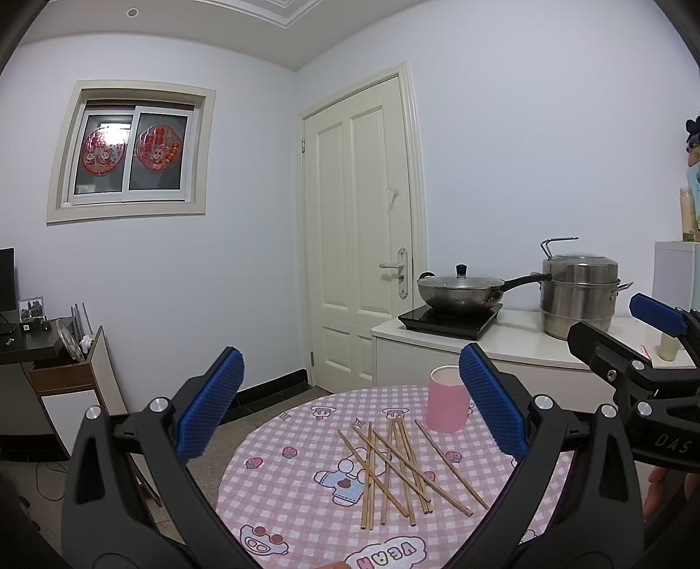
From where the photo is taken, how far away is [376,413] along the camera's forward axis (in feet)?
1.65

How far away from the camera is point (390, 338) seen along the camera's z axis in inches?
32.22

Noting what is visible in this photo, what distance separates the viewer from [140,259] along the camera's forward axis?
1.14m

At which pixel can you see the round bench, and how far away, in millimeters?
(280, 482), 304 millimeters

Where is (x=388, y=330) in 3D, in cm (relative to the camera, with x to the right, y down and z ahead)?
(11.8, 19.5, 86.3)

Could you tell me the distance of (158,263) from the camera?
1222 millimetres

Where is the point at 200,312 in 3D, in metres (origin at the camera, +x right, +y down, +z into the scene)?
(-0.900, 0.248, 1.410)

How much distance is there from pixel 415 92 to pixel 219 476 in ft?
7.11

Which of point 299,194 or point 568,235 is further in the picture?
point 299,194

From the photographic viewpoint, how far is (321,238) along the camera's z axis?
1734 millimetres

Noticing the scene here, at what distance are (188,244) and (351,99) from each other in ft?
4.32

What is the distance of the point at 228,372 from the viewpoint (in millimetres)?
96

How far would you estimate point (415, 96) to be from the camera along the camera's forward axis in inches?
46.17

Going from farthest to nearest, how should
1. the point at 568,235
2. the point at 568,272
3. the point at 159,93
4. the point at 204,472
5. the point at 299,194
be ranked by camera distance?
the point at 299,194 → the point at 159,93 → the point at 204,472 → the point at 568,235 → the point at 568,272

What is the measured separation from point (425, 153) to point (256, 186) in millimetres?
1088

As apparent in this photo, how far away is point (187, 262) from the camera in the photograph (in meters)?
1.36

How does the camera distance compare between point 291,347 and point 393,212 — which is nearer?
point 393,212

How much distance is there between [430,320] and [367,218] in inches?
31.81
